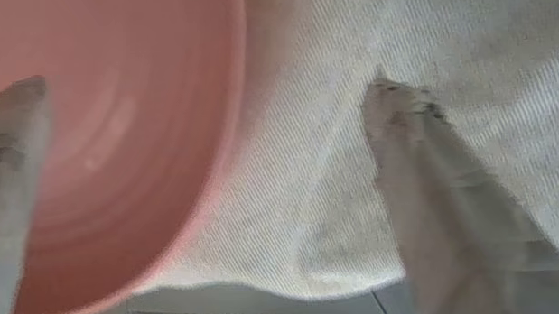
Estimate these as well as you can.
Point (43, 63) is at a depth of 0.16 m.
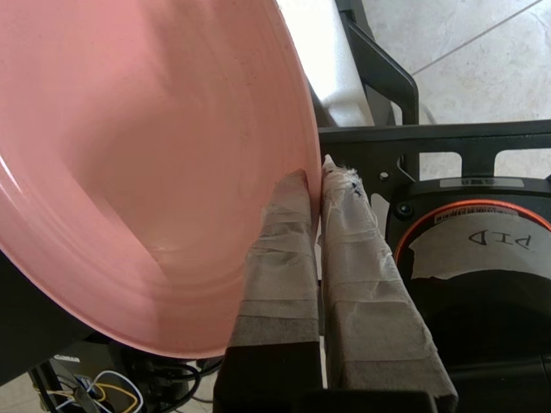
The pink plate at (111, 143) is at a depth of 0.20 m.
